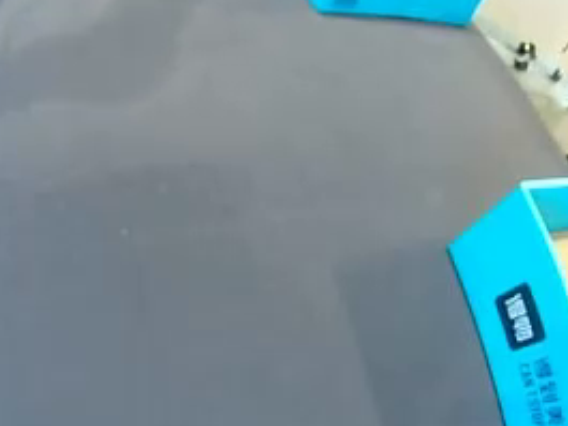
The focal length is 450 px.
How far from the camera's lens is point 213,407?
1.165 feet

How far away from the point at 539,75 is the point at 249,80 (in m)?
2.397

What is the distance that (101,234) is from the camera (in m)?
0.414

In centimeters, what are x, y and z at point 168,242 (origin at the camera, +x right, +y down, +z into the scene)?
(-11.0, 2.7, 42.3)

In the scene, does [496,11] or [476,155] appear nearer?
[476,155]

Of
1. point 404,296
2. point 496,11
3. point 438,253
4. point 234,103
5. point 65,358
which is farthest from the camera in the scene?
point 496,11

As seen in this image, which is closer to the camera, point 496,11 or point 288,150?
point 288,150

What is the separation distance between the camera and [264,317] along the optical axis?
0.406m

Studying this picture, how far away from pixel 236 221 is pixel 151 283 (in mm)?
106

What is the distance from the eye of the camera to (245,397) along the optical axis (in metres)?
0.366

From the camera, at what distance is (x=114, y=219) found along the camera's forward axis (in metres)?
0.424

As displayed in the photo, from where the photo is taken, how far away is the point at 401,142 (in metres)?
0.554

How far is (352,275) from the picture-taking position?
44.7cm

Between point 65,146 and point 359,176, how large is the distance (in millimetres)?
326

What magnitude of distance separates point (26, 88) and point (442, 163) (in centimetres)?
52.4

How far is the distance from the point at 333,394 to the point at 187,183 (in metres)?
0.255

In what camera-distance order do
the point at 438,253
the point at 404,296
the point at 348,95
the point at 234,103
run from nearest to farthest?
the point at 404,296
the point at 438,253
the point at 234,103
the point at 348,95

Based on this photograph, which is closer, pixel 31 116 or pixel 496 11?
pixel 31 116

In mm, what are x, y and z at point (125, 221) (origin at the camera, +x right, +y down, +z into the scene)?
(-154, 4, 425)

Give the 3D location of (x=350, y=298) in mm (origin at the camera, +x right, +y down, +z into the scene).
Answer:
(66, 82, 434)

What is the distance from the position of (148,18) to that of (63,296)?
0.422 meters

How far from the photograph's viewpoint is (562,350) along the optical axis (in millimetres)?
333

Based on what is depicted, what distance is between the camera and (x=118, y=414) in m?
0.335
